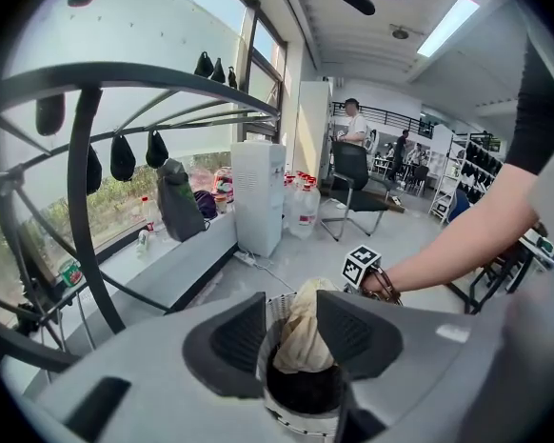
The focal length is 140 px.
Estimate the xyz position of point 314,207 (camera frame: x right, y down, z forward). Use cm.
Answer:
(35.1, -13.5, 130.9)

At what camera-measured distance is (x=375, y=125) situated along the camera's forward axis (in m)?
4.96

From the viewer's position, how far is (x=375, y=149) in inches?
66.73

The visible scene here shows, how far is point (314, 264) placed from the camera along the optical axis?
42.96 inches

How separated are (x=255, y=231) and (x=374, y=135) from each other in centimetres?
211.4

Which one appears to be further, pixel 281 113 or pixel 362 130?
pixel 281 113

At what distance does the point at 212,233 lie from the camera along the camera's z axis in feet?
2.87

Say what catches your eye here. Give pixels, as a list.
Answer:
- office chair [351, 177]

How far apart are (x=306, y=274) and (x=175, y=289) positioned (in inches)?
33.22

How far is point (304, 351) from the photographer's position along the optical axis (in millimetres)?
447

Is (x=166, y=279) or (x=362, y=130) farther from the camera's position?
(x=362, y=130)

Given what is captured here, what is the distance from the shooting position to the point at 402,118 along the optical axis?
4240 mm

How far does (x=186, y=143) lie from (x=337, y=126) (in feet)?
23.50

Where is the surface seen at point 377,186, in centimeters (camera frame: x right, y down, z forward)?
(229.9, -82.3, 281.7)

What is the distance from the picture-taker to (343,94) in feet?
16.14

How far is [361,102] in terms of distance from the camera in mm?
4757

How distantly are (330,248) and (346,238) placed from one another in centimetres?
27.1

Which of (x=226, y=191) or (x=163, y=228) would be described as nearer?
(x=163, y=228)
